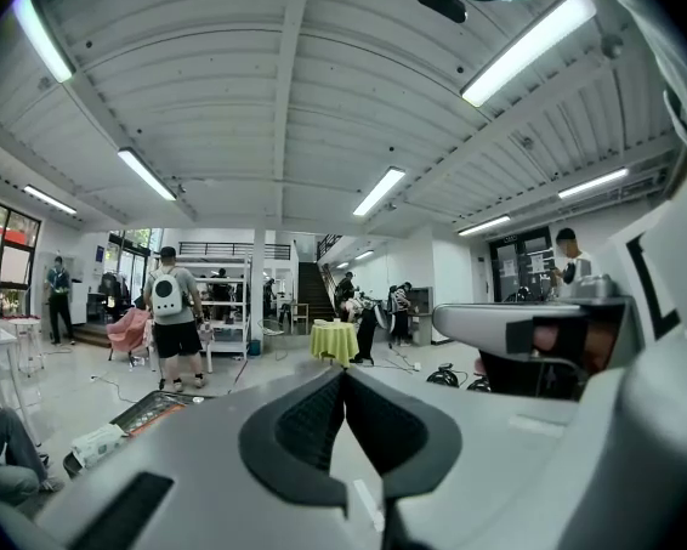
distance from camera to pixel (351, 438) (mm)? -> approx. 1191mm
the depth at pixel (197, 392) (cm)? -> approx. 156.4cm
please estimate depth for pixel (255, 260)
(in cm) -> approx. 361.0cm
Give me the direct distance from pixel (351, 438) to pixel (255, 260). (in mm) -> approx. 3494mm
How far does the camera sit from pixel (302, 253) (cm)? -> approx. 599.8cm
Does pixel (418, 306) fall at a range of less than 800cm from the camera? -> yes
